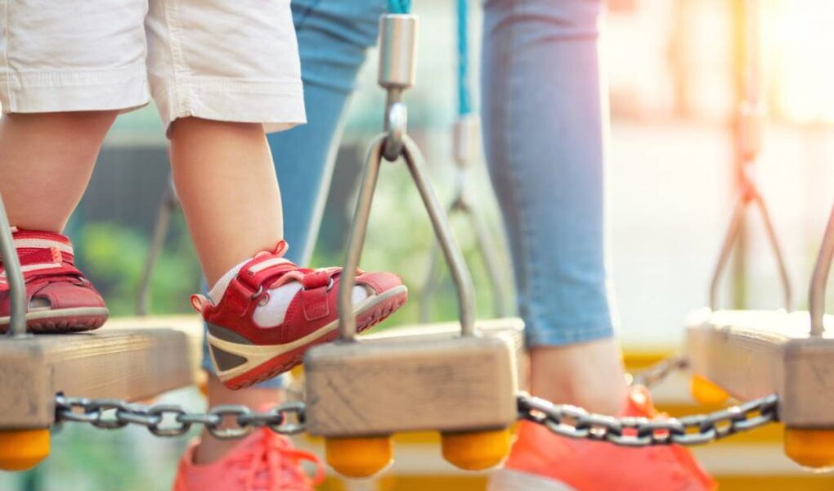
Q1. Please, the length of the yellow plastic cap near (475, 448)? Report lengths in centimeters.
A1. 4.5 cm

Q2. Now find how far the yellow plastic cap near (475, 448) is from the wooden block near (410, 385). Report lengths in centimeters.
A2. 6.5 cm

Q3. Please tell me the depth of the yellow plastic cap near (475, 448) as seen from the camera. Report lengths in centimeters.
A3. 112.2 cm

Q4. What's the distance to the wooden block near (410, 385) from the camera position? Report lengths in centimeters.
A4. 110.4 cm

